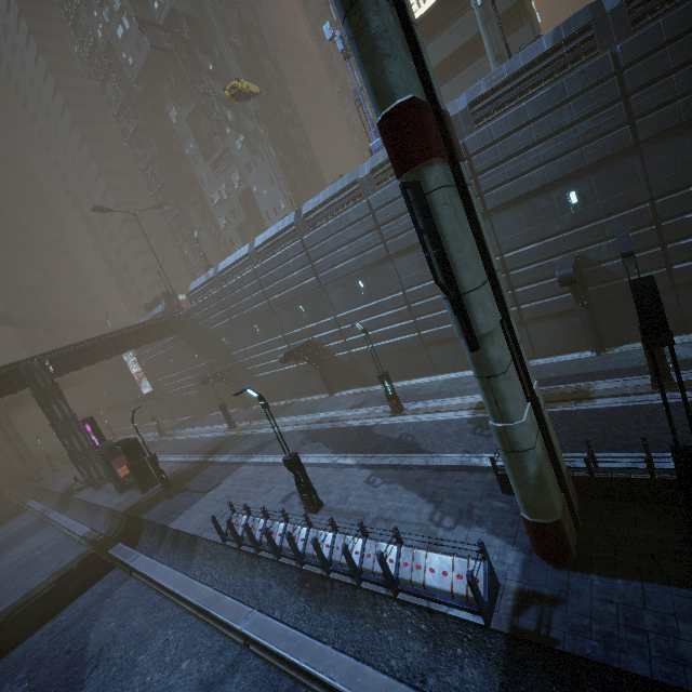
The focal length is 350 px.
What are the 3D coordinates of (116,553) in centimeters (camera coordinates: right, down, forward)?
(-1192, 1074, 1795)

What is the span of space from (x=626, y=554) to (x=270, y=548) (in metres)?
10.3

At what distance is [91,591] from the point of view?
16.8 meters

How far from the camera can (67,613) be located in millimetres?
15859

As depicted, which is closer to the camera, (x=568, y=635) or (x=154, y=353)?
(x=568, y=635)

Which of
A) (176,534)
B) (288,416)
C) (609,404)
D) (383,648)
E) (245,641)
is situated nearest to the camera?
(383,648)

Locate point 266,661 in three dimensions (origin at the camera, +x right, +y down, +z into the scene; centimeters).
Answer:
(-221, 877, 963)

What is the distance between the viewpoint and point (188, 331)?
3772cm

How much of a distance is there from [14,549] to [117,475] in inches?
430

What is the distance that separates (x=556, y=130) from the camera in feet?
48.8

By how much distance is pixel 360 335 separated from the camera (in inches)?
979

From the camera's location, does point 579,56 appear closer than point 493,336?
No

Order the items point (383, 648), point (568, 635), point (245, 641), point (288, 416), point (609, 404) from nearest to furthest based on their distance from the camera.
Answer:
point (568, 635)
point (383, 648)
point (245, 641)
point (609, 404)
point (288, 416)

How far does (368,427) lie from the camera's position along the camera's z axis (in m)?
19.2

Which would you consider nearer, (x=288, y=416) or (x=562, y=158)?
(x=562, y=158)

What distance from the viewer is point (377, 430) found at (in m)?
18.3

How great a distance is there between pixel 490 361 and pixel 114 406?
197 feet

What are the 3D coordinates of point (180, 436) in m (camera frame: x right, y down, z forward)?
(-17.57, 9.56, 36.62)

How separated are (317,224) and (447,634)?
73.9 ft

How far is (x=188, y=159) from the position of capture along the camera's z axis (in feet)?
159

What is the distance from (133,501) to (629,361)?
29438 mm

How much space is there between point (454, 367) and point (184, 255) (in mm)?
47434

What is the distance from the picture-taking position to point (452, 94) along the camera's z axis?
2628cm
